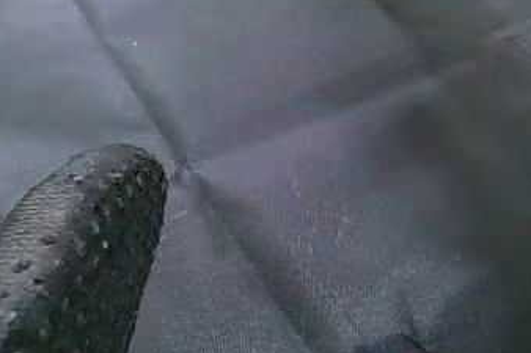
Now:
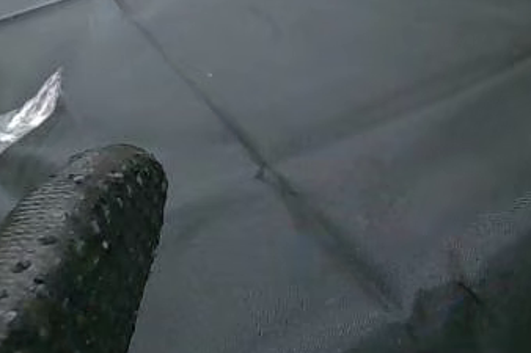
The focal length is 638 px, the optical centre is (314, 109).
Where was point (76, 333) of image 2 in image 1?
on the gripper
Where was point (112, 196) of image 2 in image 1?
on the gripper
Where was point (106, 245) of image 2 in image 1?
on the gripper
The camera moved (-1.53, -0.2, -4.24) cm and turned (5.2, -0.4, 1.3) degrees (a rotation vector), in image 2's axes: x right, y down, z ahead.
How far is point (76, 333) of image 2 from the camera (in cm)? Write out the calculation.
Match in image 1: it moves with the camera, so can't triangulate
Depth by eye ≈ 6.7 cm
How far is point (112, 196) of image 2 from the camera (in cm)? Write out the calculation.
Match in image 1: it moves with the camera, so can't triangulate
Depth by eye ≈ 8.2 cm
